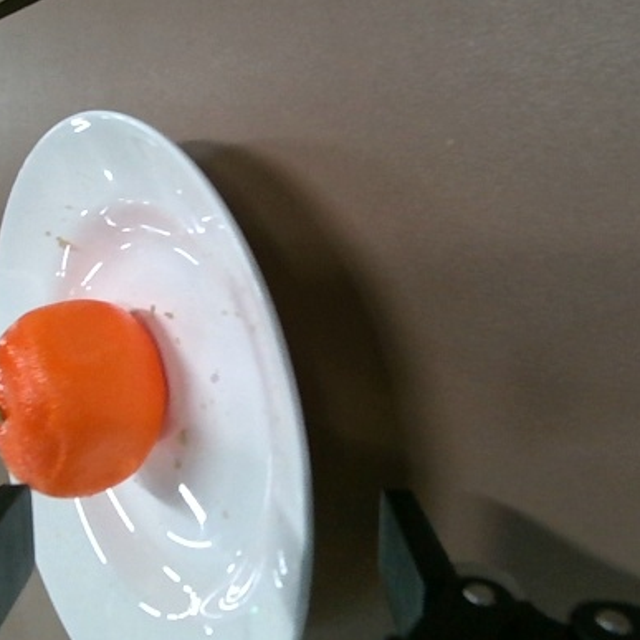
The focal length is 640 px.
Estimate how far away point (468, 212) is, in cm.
15.5
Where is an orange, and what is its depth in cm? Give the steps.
Pixel: (76, 394)
Opposite edges: (68, 300), (88, 495)
Size in the image = √((88 − 68)² + (495 − 300)²) = 196 px
Physical size ≈ 7.3 cm
Distance = focal length × physical size ÷ size in the image = 640 × 7.3 ÷ 196 = 23.8 cm
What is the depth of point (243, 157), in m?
0.216
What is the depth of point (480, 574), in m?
0.113
